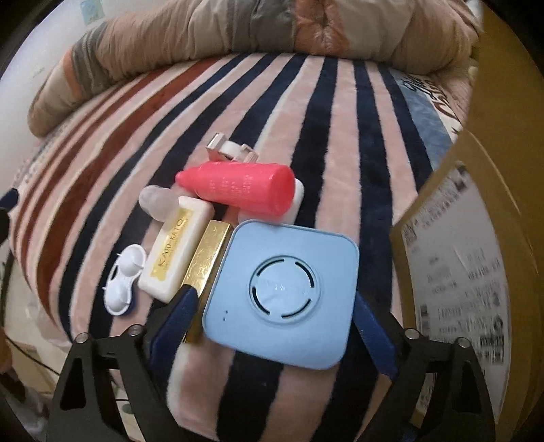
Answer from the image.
distance from camera to the spot at pixel (315, 140) (centimeters)? Reply in plain English. -> Looks like 20.0 cm.
the camera and the spot at pixel (294, 210) less than 10 cm apart? Yes or no? -> no
Which is further into the scene, the spot at pixel (238, 153) or the spot at pixel (376, 150)? Reply in plain English. -> the spot at pixel (376, 150)
ok so the spot at pixel (174, 376) and the spot at pixel (344, 92), which one is further away from the camera in this shot
Reply in plain English. -> The spot at pixel (344, 92).
